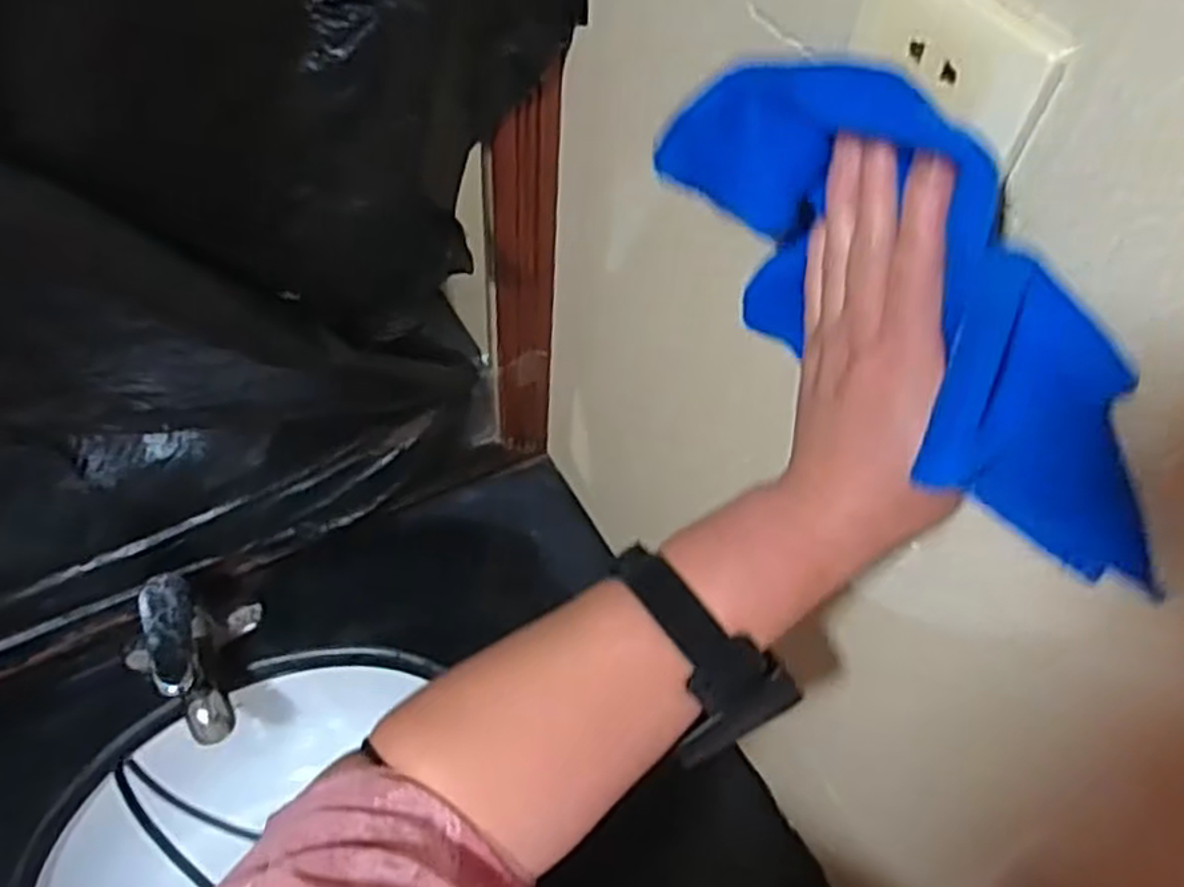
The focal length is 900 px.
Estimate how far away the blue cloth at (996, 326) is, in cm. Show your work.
Edges: (662, 130), (1158, 589)
True span ≈ 27.8 cm
Span in the image = √((1158 − 662)² + (589 − 130)²) = 676 px
Depth = focal length × true span / span in the image = 900 × 27.8 / 676 = 37.0 cm
